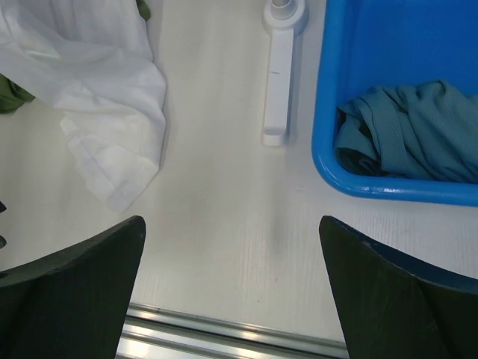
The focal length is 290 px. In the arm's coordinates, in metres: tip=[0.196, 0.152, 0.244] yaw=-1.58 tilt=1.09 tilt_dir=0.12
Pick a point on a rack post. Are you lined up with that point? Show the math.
Rack post: pixel (278, 75)
Spot straight below the gripper: (278, 233)
Error right in the picture ≈ 0.008 m
Error up in the picture ≈ 0.203 m
Picture right, in the arm's axes = (cos(yaw), sin(yaw)) = (cos(-1.58), sin(-1.58)) = (-0.009, -1.000)
Picture up, in the arm's axes = (-sin(yaw), cos(yaw)) = (1.000, -0.009)
Move = error right · picture right + error up · picture up = 0.008 · (-0.009, -1.000) + 0.203 · (1.000, -0.009) = (0.203, -0.010) m
Target = tip + move = (0.196, 0.152) + (0.203, -0.010) = (0.399, 0.142) m
Length of the move = √(0.203² + (-0.010)²) = 0.203 m
Lined up (within 0.02 m)? 0.203 ≥ 0.02, so no
